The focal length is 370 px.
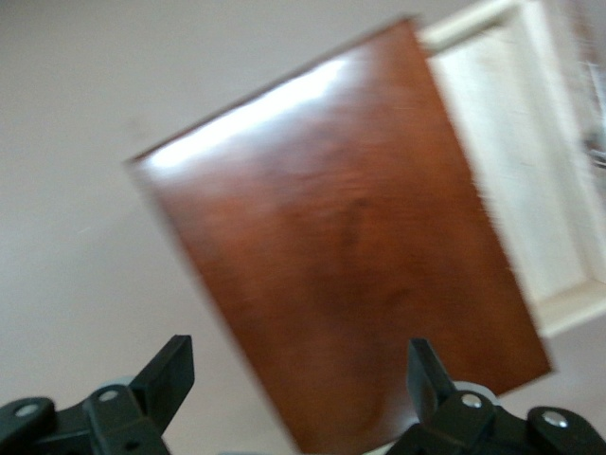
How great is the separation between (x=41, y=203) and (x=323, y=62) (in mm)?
460

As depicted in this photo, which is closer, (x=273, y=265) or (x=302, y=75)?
(x=302, y=75)

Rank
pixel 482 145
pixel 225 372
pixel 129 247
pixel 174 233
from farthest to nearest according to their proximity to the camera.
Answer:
pixel 225 372
pixel 129 247
pixel 482 145
pixel 174 233

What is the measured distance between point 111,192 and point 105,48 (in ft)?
0.618

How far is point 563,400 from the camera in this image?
0.568 m

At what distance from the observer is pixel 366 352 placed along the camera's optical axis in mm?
332

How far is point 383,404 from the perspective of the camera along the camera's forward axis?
0.343m

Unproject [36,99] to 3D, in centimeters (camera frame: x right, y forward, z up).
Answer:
(-36.1, 48.8, 17.8)

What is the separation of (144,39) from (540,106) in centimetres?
47.5

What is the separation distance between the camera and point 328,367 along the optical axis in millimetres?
335

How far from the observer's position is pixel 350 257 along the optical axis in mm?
315

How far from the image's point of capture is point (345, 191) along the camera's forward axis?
30.4 centimetres

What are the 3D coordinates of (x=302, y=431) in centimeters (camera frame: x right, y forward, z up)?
(-0.3, 34.8, -19.1)

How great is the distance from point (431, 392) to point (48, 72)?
0.588 m

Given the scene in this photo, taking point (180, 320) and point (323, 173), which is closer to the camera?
point (323, 173)

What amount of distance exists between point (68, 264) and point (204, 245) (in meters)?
0.343

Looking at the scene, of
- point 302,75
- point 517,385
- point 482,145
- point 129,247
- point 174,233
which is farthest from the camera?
point 129,247

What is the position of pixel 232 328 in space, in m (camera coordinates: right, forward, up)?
(-0.066, 0.328, -0.087)

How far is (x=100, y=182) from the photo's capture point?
509 millimetres

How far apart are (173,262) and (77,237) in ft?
0.468

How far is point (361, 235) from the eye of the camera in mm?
311

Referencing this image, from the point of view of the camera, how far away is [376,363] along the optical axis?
335mm

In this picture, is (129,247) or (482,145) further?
(129,247)
